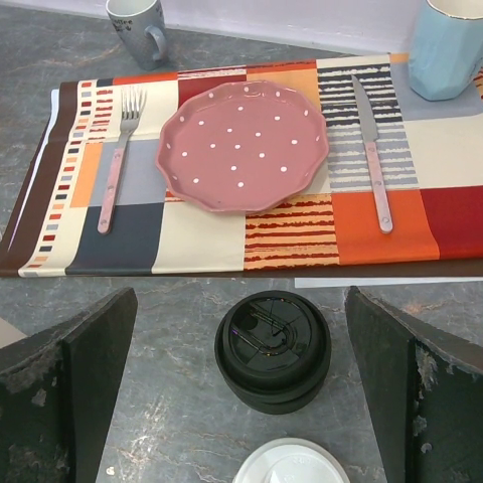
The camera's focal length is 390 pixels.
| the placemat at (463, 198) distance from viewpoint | 15.6 inches. |
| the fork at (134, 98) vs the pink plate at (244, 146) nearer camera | The pink plate. |
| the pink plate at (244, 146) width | 7.6 inches. |
